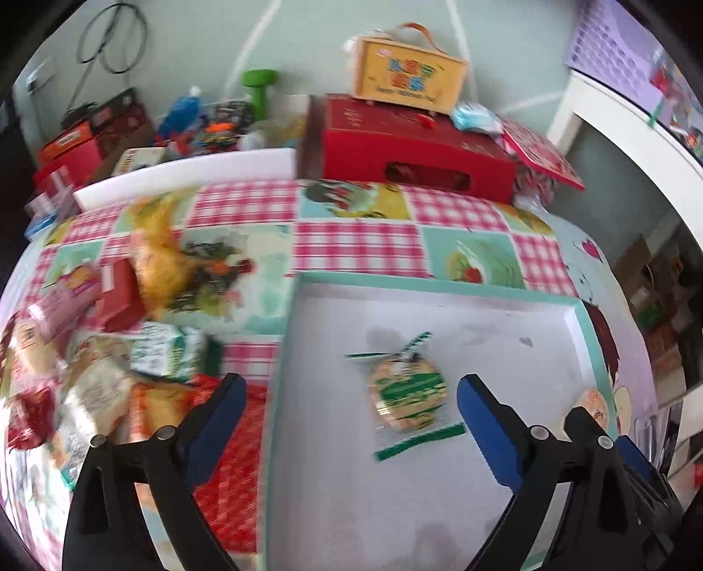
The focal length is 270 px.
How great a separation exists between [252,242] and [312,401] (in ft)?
0.516

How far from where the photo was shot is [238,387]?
0.315 feet

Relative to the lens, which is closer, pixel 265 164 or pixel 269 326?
pixel 269 326

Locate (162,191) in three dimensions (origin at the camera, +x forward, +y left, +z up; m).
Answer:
(0.279, 0.254, 0.150)

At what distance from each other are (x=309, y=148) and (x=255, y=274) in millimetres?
342

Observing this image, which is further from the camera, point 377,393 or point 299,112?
point 299,112

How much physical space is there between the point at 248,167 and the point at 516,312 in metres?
0.348

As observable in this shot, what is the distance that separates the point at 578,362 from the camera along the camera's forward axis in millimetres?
202

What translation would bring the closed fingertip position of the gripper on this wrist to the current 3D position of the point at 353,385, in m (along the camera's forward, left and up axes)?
(0.054, -0.003, -0.024)

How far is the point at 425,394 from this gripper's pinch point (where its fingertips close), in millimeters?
64

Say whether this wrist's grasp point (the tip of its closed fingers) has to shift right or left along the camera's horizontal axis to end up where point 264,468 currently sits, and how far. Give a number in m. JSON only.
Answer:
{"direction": "left", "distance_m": 0.049}

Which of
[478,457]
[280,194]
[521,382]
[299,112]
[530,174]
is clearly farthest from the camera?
[299,112]

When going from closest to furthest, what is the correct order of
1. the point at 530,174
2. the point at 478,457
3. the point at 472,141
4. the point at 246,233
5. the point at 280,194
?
the point at 478,457 < the point at 246,233 < the point at 280,194 < the point at 472,141 < the point at 530,174

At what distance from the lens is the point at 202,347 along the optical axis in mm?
165

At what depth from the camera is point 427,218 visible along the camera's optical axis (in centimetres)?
27.3

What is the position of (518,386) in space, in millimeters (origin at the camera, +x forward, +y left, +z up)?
(189, -142, -71)

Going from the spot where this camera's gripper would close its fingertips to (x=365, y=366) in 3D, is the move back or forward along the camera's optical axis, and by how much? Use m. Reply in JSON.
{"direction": "forward", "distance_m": 0.062}

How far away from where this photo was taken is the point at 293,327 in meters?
0.195

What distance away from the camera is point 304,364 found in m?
0.190

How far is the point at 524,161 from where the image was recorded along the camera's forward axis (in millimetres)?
350

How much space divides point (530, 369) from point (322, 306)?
193 mm

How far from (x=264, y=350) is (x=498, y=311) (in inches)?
8.22

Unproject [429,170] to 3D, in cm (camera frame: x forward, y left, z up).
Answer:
(36.7, -12.1, 20.3)

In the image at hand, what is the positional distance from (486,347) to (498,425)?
0.153 meters

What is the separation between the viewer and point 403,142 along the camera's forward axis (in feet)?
1.108

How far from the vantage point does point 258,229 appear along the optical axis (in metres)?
0.250

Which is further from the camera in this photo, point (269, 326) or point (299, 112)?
point (299, 112)
